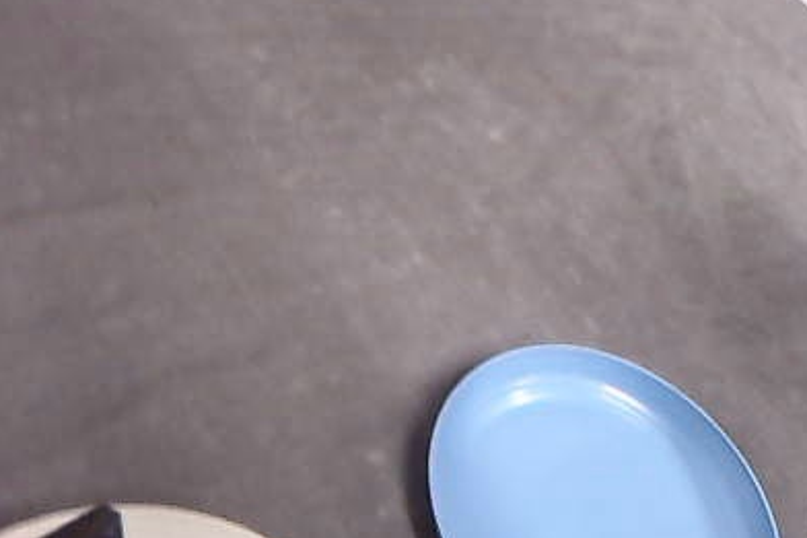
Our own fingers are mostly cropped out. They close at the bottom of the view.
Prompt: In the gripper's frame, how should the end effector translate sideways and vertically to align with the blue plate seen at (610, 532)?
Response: It's 71 mm right and 214 mm down in the gripper's frame.

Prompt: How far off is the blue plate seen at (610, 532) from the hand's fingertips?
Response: I'd put it at 385 mm.

